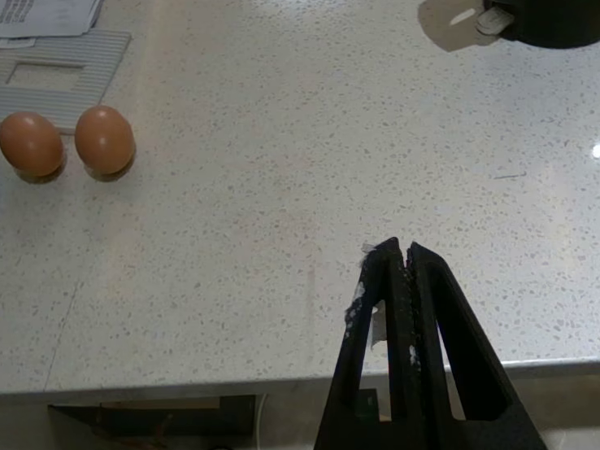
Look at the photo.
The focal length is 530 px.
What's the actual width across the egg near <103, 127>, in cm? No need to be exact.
4 centimetres.

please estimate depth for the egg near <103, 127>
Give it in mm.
424 millimetres.

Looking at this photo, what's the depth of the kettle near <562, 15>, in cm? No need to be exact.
45 centimetres.

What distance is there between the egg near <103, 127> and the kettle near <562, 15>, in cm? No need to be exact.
40 centimetres.

